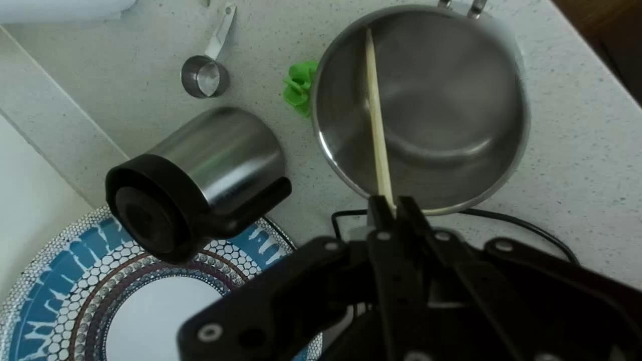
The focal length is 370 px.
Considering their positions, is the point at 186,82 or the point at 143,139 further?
the point at 143,139

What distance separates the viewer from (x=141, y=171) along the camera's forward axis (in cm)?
38.3

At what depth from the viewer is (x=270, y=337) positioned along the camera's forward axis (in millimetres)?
86

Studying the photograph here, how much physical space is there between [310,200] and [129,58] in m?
0.351

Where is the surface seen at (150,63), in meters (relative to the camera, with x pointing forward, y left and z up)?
(0.544, 0.255, 0.175)

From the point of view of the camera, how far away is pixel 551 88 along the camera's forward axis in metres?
0.318

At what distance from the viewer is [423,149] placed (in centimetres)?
38.9

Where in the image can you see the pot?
(521, 120)

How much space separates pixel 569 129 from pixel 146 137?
61.6cm

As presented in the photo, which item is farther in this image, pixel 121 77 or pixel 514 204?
pixel 121 77

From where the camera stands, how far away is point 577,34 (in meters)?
0.293

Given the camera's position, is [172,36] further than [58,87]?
No

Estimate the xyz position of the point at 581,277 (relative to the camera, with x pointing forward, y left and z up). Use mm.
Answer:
(106, -74, -27)

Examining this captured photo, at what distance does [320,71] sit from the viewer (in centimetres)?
25.6

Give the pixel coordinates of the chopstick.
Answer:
(377, 120)

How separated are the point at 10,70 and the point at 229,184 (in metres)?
0.554

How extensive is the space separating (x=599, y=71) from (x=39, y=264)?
68.2cm

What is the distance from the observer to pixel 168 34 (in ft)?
1.633

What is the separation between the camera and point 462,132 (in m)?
0.363
